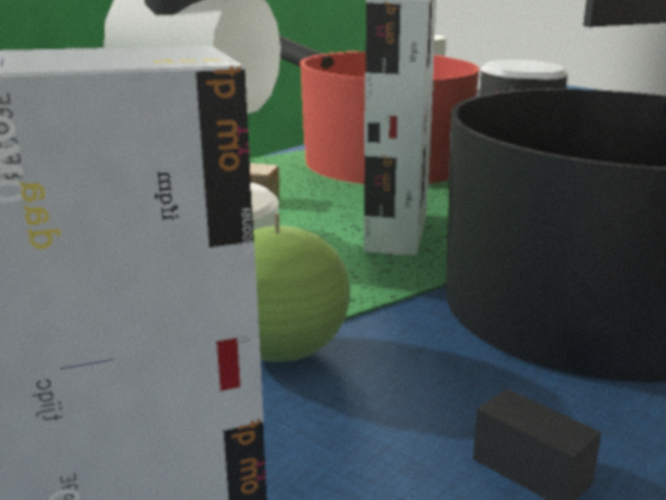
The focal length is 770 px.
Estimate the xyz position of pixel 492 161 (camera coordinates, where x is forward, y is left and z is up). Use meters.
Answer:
(0.388, -0.082, 0.045)

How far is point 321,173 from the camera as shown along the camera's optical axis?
728mm

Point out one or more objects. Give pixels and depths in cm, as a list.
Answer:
- pot (621,230): 35.6 cm
- box (398,117): 51.0 cm

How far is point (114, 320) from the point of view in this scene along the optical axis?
219mm

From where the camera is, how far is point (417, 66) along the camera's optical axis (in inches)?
19.51

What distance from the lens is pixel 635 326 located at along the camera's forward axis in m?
0.373

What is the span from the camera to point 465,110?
0.476m

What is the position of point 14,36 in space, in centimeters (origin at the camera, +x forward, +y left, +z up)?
(94.0, 36.5, 24.6)

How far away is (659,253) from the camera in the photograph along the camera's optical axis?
0.356 metres

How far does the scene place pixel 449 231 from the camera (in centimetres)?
45.7

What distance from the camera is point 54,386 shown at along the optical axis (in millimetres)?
220
